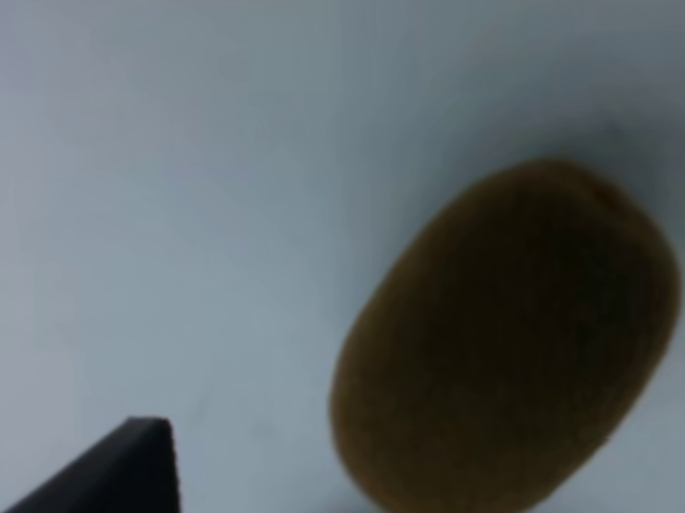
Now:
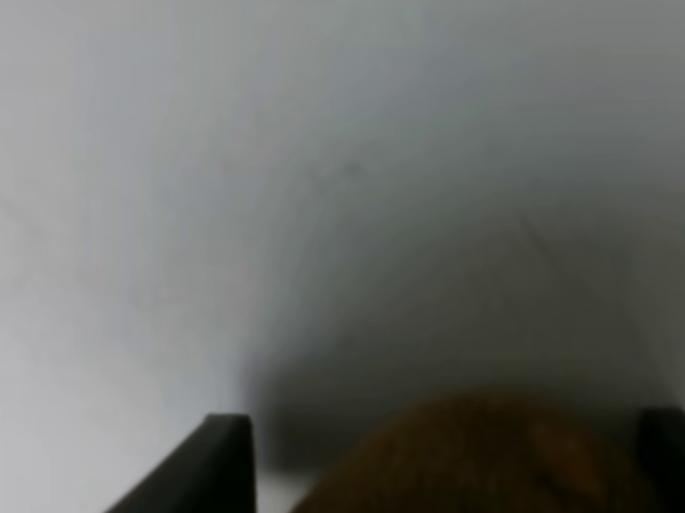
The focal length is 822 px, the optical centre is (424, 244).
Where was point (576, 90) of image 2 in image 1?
[629, 23]
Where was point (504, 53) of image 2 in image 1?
out of view
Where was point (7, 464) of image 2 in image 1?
[229, 267]
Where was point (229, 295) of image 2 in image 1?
[391, 153]
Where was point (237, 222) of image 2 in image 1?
[402, 103]
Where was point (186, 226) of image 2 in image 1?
[369, 104]
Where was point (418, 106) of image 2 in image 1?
[527, 30]
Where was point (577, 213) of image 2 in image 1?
[625, 107]
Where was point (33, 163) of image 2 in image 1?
[279, 56]
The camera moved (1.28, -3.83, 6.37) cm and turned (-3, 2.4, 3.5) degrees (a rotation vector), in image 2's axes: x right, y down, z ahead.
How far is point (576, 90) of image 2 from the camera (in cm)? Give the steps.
Same point in image 1: (629, 23)
Lens distortion: small
With the camera's turn undone = (629, 23) rotated by (3, -2.4, -3.5) degrees = (581, -33)
Shift in y = -33 − 90 = -123 px
Pixels from centre = -33 − 244 = -277 px
Depth = (focal length × move down − pixels from centre × move ahead) / shift = (822 × (-3.83) − (-277) × 6.37) / (-123) = (-3148.26 − (-1764.49)) / (-123) = -1383.77 / (-123) = 11.3 cm
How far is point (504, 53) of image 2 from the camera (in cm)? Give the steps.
Same point in image 1: out of view, so can't triangulate
Depth by eye ≈ 11.4 cm
